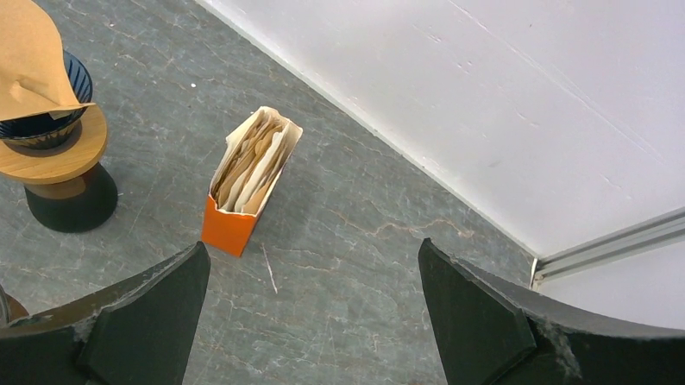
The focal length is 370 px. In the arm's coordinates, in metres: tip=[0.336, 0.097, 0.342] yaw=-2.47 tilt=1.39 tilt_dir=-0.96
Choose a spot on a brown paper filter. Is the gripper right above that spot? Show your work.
Brown paper filter: at (10, 75)
Spot straight below the gripper: (220, 352)
Error right in the image ≈ -0.180 m
Error up in the image ≈ 0.137 m
Image right, in the arm's axes = (cos(yaw), sin(yaw)) = (cos(-2.47), sin(-2.47)) = (-0.783, -0.622)
Image up, in the arm's axes = (-sin(yaw), cos(yaw)) = (0.622, -0.783)
Move = error right × image right + error up × image up = -0.180 × (-0.783, -0.622) + 0.137 × (0.622, -0.783) = (0.226, 0.005) m
Target = tip + move = (0.336, 0.097) + (0.226, 0.005) = (0.562, 0.102) m
Distance to move = √(0.226² + 0.005²) = 0.226 m
Lined up (within 0.02 m)? 0.226 ≥ 0.02, so no
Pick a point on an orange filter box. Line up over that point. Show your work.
Orange filter box: at (231, 217)
Spot straight below the gripper: (220, 352)
Error right in the image ≈ -0.016 m (as if seen from straight overhead; perspective puts the point's pixel right of the landing spot)
Error up in the image ≈ 0.115 m
Image right, in the arm's axes = (cos(yaw), sin(yaw)) = (cos(-2.47), sin(-2.47)) = (-0.783, -0.622)
Image up, in the arm's axes = (-sin(yaw), cos(yaw)) = (0.622, -0.783)
Move = error right × image right + error up × image up = -0.016 × (-0.783, -0.622) + 0.115 × (0.622, -0.783) = (0.084, -0.080) m
Target = tip + move = (0.336, 0.097) + (0.084, -0.080) = (0.420, 0.017) m
Distance to move = √(0.084² + (-0.080)²) = 0.116 m
Lined up before the move (within 0.02 m)? 0.116 ≥ 0.02, so no
